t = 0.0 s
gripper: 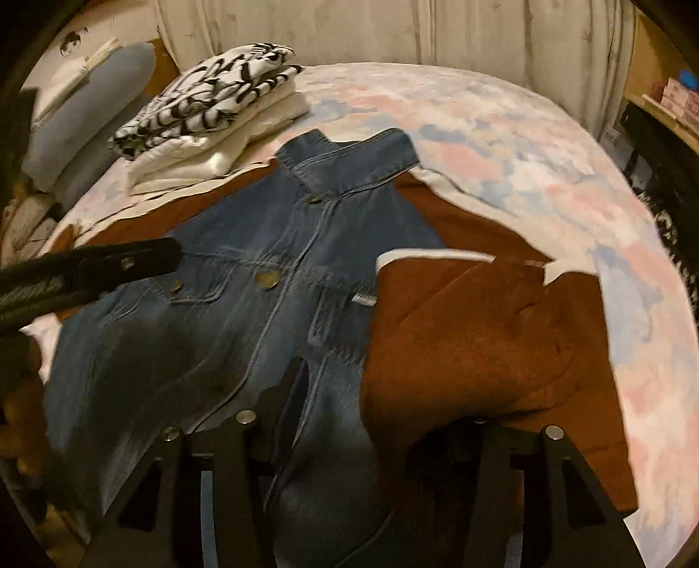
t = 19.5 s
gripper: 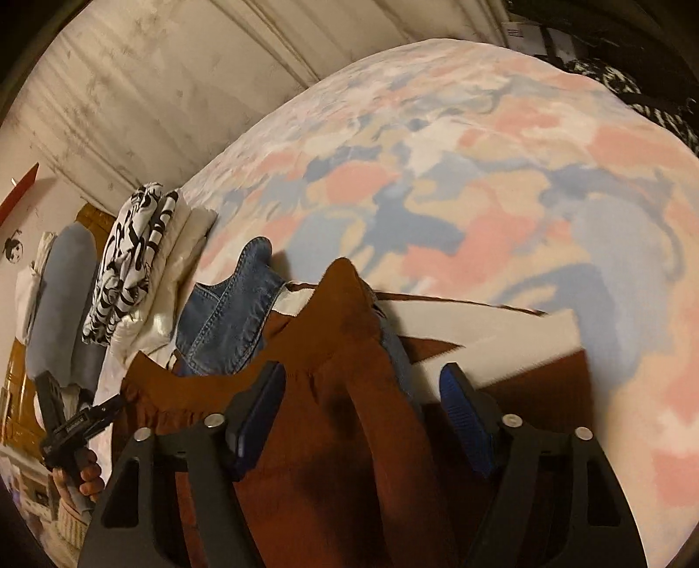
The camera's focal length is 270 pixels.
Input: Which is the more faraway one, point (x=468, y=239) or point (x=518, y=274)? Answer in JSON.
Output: {"estimate": "point (x=468, y=239)"}
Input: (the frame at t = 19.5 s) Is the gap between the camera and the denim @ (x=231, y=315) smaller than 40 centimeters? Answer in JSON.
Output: {"estimate": true}
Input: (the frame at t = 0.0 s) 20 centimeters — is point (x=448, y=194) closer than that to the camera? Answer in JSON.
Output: {"estimate": false}
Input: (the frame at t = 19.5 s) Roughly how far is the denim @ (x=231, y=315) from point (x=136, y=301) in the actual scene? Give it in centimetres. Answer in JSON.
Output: {"estimate_cm": 27.6}
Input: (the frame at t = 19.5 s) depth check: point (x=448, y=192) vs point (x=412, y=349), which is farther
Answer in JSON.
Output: {"estimate": "point (x=448, y=192)"}
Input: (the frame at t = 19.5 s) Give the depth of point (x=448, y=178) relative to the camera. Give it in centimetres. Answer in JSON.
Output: {"estimate_cm": 26.0}
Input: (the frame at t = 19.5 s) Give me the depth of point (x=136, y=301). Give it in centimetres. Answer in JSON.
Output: {"estimate_cm": 36.5}
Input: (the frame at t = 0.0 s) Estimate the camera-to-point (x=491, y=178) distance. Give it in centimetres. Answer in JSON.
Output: {"estimate_cm": 31.6}
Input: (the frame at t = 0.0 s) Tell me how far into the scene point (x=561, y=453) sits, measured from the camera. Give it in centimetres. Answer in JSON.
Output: {"estimate_cm": 5.0}
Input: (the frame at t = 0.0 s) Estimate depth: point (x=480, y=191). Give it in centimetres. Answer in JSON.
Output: {"estimate_cm": 29.7}
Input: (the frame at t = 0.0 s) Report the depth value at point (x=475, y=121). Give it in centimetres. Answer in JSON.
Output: {"estimate_cm": 41.3}
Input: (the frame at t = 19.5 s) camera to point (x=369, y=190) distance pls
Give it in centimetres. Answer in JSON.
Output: {"estimate_cm": 30.3}
